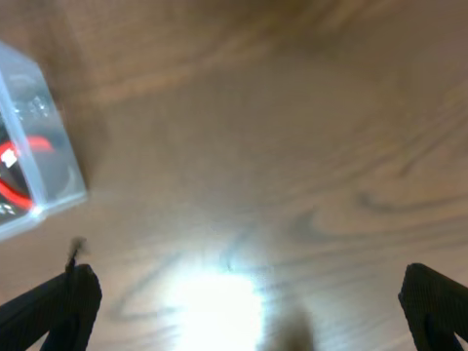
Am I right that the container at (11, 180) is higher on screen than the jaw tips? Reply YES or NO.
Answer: YES
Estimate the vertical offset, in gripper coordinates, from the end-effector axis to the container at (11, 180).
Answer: down 77 millimeters
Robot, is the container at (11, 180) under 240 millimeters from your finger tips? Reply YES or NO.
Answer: NO
